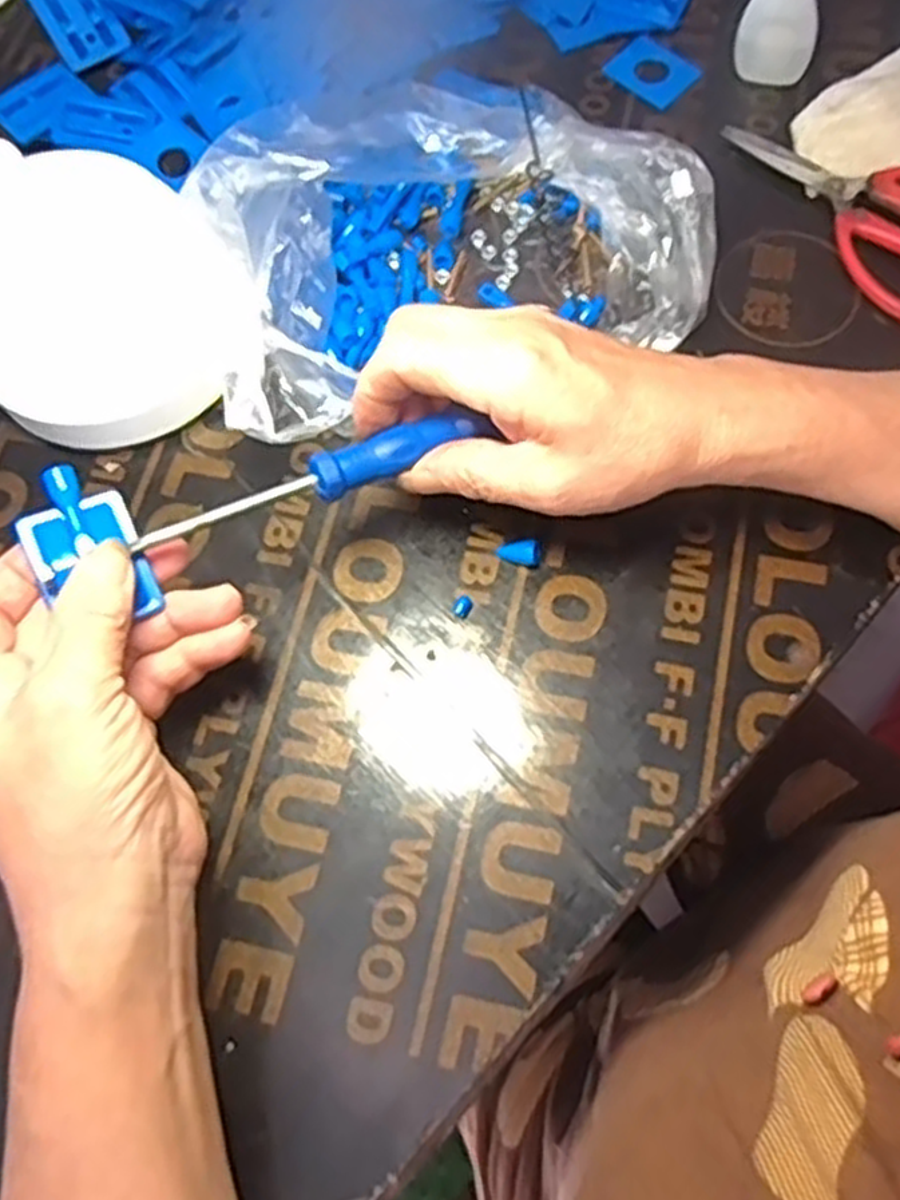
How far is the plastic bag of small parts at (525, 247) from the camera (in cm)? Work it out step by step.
Endpoints: (238, 284), (712, 177)
True size ≈ 20.8 cm
Apparent size = √((712 - 238)² + (284 - 177)²) = 486 px
Focal length ≈ 960 px
Distance = focal length · true size / apparent size = 960 · 20.8 / 486 = 41.1 cm
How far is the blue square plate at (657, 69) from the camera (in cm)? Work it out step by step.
Endpoints: (619, 51), (684, 94)
True size ≈ 4.0 cm
Apparent size = √((684 - 619)² + (94 - 51)²) = 78 px
Distance = focal length · true size / apparent size = 960 · 4.0 / 78 = 49.2 cm
